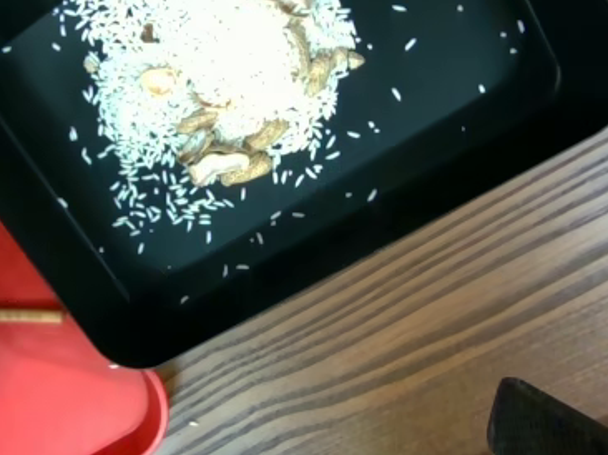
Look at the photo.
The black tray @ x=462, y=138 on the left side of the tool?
no
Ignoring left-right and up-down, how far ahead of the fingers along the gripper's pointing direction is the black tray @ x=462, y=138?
0.181 m
